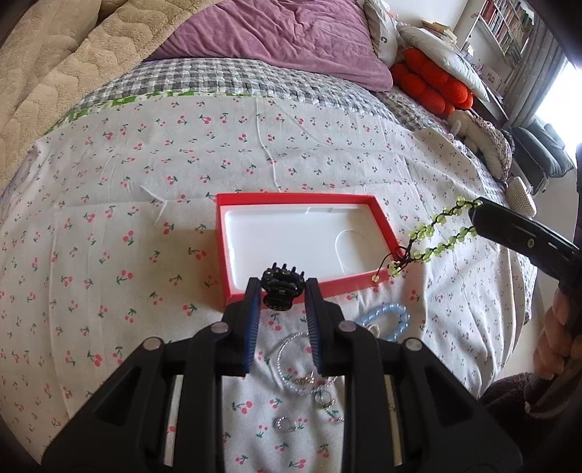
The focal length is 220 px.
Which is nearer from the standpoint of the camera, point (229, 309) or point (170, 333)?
point (229, 309)

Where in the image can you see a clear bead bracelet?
[291,364]

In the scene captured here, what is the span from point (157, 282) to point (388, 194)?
1.135 ft

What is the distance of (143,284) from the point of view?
171 millimetres

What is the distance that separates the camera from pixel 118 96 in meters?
0.246

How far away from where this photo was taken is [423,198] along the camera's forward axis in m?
0.370

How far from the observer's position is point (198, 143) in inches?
11.02

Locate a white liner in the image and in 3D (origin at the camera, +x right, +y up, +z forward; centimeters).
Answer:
[302, 237], at (2.0, -0.7, 21.2)

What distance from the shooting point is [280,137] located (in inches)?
13.33

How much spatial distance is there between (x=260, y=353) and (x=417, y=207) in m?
0.354

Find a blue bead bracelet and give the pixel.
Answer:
[386,320]

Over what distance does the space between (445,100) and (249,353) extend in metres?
1.070

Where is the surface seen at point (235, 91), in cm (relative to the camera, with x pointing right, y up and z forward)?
(-7.8, 23.6, 32.5)

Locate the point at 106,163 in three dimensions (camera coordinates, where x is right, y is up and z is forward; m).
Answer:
(-0.223, 0.084, 0.212)

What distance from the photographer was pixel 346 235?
0.750 feet

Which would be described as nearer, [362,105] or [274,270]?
[274,270]

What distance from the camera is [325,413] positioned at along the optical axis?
154mm

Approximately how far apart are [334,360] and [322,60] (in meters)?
0.680

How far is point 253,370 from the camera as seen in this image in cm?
16.5

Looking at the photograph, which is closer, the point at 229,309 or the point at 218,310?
the point at 229,309
